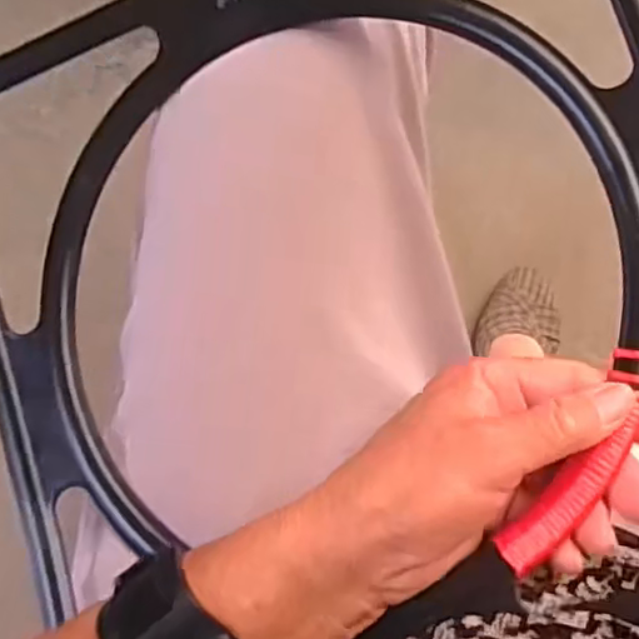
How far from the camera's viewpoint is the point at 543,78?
12.96 inches

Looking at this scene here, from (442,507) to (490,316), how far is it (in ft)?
1.745

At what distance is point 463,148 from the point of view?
2.720ft

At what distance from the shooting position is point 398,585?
0.954 ft

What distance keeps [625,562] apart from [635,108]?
0.185 m

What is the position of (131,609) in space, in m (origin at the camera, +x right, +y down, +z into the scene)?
(-0.063, 0.102, 0.292)

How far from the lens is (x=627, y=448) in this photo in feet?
0.961

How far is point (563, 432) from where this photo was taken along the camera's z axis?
10.98 inches

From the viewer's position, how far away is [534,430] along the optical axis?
278 millimetres

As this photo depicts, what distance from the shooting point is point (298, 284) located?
359 mm

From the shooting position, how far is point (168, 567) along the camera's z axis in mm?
294

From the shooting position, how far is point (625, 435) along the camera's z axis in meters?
0.294

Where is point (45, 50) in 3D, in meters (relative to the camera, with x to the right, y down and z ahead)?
(-0.122, -0.123, 0.411)

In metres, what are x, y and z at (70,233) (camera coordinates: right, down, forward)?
(-0.109, -0.038, 0.396)
